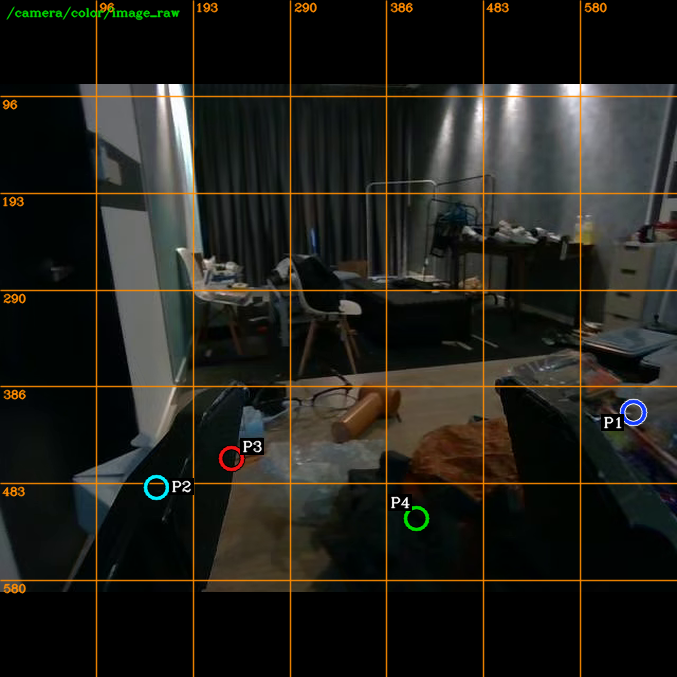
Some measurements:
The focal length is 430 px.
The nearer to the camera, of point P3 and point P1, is point P3.
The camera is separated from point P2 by 69 mm.
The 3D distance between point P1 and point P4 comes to 260 mm.
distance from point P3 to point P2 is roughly 29 mm
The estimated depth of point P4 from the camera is 297 mm.
